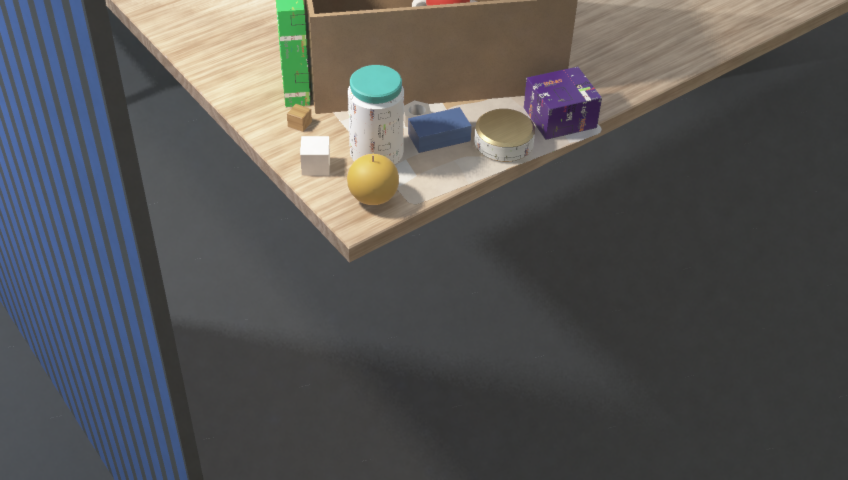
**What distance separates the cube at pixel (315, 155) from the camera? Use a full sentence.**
The z-distance from the camera to the cube at pixel (315, 155) is 1.57 m.

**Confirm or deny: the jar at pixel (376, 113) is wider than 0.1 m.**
no

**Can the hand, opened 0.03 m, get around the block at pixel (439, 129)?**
no

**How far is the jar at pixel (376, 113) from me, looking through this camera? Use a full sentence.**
The jar at pixel (376, 113) is at a depth of 1.53 m.

